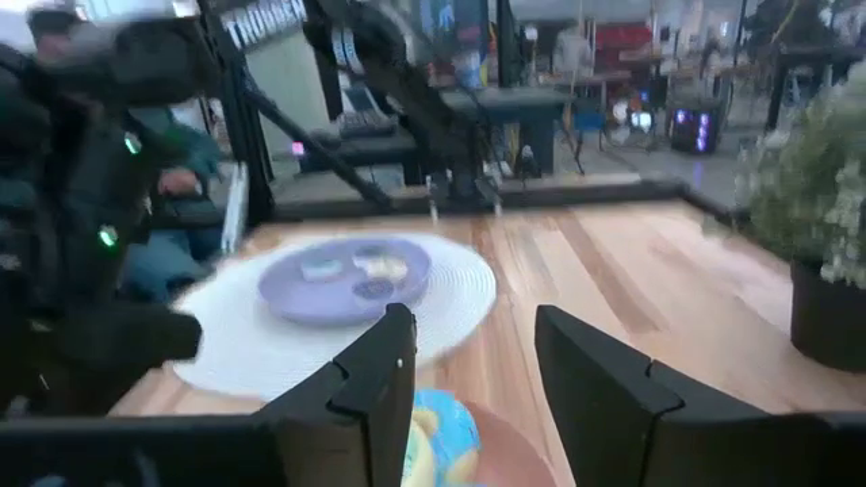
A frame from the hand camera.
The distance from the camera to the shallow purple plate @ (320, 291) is 19.8in.
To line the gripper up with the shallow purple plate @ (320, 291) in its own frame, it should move 5.6in left and 6.7in down.
